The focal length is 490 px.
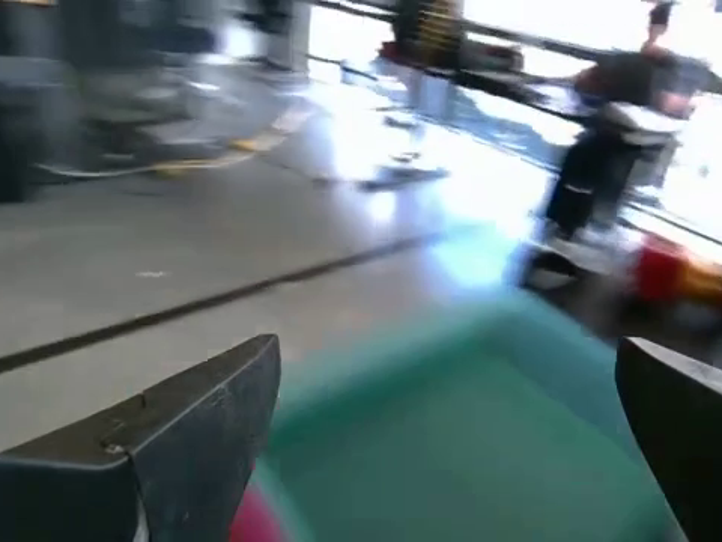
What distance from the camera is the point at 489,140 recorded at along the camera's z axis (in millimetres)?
3428

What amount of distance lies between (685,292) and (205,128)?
10.175 ft

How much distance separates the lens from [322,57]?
3.64 meters

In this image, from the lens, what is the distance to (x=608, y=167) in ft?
6.74

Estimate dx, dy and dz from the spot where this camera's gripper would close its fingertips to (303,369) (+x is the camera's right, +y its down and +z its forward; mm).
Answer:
(-56, 42, 202)

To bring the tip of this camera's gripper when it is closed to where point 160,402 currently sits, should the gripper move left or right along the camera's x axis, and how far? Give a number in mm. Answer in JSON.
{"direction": "left", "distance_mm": 50}

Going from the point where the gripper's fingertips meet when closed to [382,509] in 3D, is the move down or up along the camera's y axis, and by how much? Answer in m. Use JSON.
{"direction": "down", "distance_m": 0.118}

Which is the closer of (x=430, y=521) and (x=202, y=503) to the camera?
(x=202, y=503)

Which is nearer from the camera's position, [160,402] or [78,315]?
[160,402]

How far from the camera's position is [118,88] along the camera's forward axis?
9.931 ft

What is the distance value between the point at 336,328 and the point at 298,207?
95.1 cm

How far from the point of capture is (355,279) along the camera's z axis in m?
1.97

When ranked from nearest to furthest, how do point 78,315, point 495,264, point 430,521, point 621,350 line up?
point 621,350 → point 430,521 → point 78,315 → point 495,264

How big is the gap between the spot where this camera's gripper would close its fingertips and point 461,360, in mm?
298

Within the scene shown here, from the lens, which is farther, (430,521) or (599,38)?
(599,38)

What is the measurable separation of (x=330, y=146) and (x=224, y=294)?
1689 mm

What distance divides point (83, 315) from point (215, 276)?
1.474 ft

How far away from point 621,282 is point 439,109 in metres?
3.29

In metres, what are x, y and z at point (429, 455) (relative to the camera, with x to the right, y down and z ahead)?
(0.045, 0.121, 0.314)

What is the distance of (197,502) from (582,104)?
2.11m

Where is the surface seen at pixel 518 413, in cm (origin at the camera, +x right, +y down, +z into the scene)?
(11.7, 10.6, 35.1)

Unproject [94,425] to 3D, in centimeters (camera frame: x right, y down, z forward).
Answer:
(-3.6, 2.1, 6.9)

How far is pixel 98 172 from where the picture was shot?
8.338 ft

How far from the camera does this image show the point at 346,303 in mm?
1843

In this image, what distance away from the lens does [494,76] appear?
1.98m

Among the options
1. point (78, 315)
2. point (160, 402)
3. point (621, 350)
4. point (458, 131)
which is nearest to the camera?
point (160, 402)

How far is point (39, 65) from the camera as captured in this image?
7.870ft
